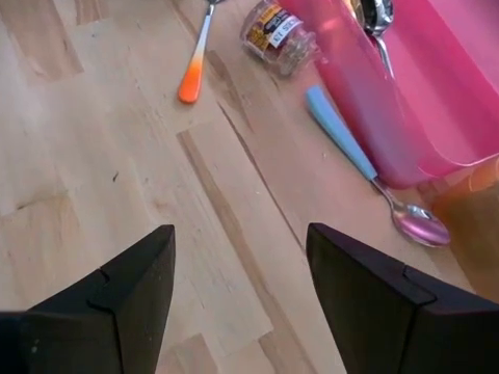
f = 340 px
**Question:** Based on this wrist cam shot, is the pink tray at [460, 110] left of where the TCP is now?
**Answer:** No.

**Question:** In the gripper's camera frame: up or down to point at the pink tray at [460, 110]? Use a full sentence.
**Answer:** For the jaws to point directly at the pink tray at [460, 110], the camera frame direction is up.

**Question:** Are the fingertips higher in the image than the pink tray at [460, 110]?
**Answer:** No.

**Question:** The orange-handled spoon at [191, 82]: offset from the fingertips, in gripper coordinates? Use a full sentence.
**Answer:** In the end effector's own frame, reaching the orange-handled spoon at [191, 82] takes a move of 3.1cm to the left, 3.7cm up and 19.2cm forward.

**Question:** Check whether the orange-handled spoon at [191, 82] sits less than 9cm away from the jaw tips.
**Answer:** No.

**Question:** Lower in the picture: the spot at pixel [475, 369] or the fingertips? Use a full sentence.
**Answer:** The spot at pixel [475, 369] is lower in the picture.

